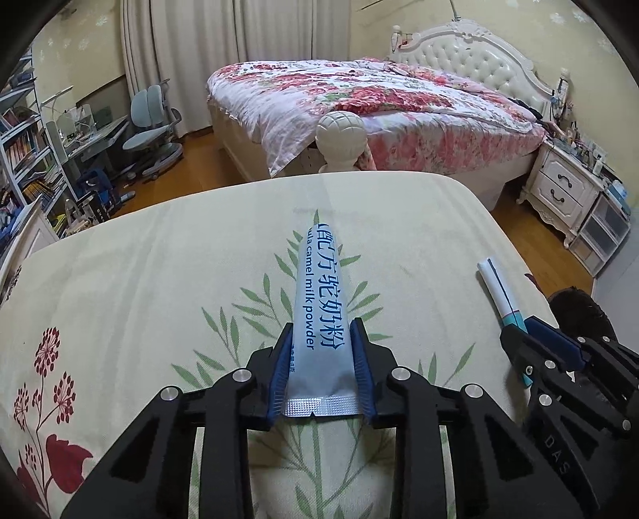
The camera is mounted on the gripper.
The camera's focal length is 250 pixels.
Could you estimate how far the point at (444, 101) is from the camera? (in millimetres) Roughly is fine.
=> 593 mm
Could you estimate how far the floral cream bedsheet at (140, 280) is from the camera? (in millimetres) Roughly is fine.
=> 154 mm
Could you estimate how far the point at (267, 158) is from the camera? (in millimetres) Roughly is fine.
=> 470 mm
